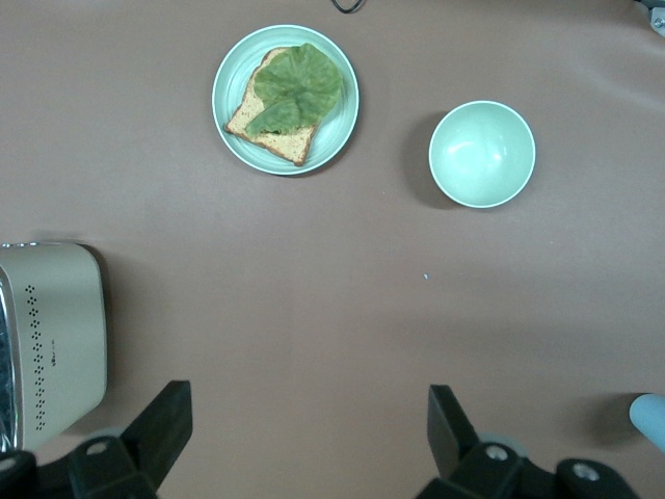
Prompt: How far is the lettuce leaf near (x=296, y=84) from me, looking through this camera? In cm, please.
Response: approx. 53.4 cm

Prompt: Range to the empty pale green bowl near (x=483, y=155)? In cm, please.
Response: approx. 55.2 cm

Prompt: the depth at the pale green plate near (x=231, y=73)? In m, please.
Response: approx. 0.552 m

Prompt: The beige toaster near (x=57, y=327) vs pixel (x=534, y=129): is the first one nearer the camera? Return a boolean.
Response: true

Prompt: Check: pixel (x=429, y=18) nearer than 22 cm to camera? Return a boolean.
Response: false

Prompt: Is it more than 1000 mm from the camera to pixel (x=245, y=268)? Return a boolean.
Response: false

